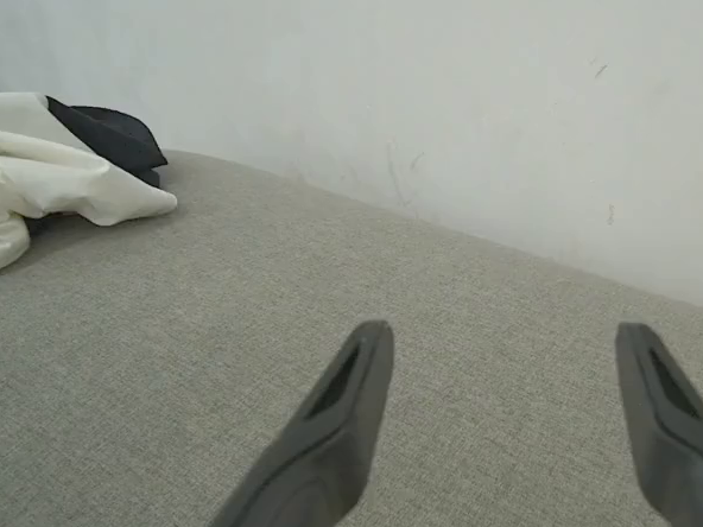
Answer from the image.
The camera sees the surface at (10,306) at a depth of 41.5 centimeters.
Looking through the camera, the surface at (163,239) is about 48.2 centimeters away.
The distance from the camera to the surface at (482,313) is 36.4 centimeters.
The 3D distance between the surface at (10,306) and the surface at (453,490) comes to 30.4 centimeters.
